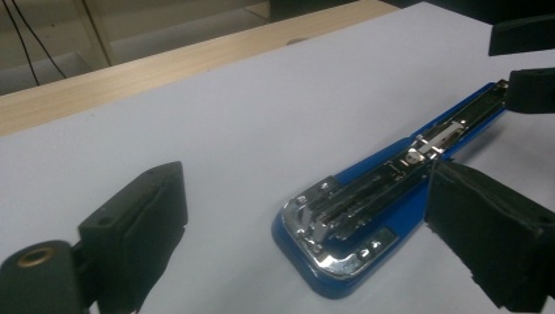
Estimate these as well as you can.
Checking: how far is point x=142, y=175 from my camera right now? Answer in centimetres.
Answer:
approximately 8.2 cm
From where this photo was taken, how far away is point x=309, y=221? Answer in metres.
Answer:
approximately 0.142 m
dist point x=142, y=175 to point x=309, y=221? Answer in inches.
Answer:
approximately 3.4 in
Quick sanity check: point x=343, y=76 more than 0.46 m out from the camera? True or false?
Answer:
false
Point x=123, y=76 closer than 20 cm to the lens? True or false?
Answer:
false
